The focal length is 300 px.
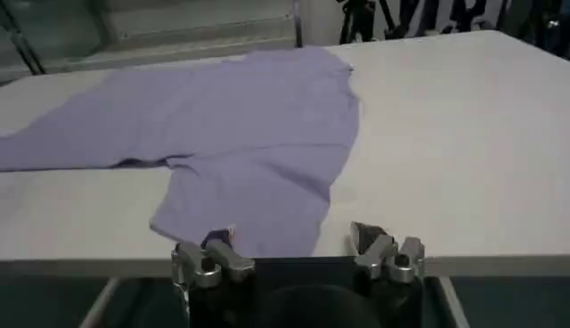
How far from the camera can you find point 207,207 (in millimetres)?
288

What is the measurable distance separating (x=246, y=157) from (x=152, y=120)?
0.211 metres

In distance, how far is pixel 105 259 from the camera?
0.829ft

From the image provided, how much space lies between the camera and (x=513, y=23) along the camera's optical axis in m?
1.047

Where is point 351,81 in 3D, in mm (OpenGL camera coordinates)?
(107, 149, -500)

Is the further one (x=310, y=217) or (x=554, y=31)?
(x=554, y=31)

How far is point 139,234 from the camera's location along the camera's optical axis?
0.270 meters

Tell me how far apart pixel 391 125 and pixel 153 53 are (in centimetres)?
108.8

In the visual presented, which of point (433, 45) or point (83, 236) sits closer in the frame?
point (83, 236)

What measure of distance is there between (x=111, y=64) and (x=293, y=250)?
1.241m

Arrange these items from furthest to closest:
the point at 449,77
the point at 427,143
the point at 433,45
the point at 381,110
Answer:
the point at 433,45 → the point at 449,77 → the point at 381,110 → the point at 427,143

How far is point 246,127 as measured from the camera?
40.5 cm

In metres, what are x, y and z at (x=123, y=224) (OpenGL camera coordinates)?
(-0.160, -0.053, -0.284)

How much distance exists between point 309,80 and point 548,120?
336mm

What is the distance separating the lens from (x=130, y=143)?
16.09 inches

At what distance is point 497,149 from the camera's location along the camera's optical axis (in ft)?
1.008

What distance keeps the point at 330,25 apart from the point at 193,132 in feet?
3.995

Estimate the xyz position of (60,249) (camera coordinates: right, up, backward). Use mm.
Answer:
(-208, -72, -266)

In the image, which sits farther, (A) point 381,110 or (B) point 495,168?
(A) point 381,110

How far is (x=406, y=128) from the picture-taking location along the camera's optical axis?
1.186 ft

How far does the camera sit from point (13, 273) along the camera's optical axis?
276 mm

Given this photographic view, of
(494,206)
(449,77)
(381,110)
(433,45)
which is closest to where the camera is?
(494,206)

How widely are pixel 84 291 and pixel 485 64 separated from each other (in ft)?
4.399
